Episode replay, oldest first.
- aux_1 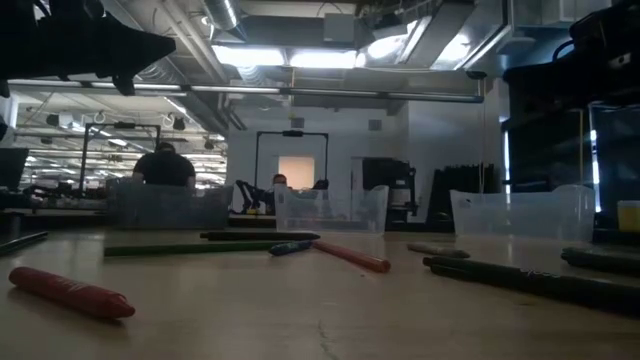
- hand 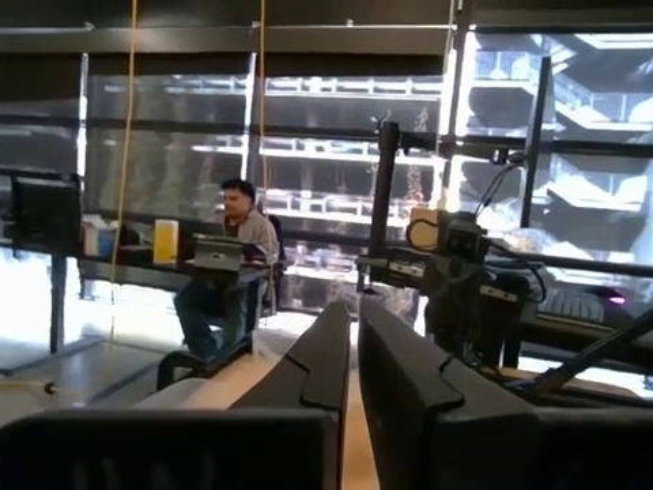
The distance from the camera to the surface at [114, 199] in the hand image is three hundred sixty-three centimetres.
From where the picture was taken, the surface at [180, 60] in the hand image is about three hundred forty-nine centimetres away.
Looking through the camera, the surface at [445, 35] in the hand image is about three hundred seventeen centimetres away.
